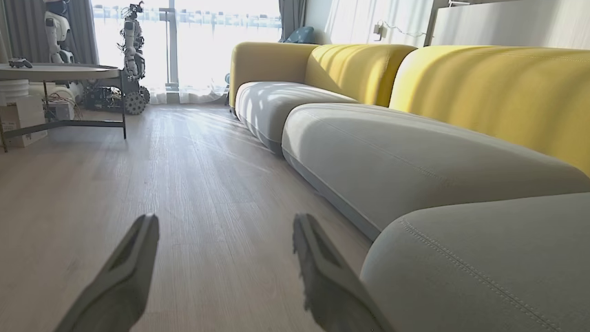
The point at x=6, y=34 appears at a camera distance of 268 centimeters.
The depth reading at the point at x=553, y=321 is 42 centimeters.
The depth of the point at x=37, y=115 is 191 centimeters.
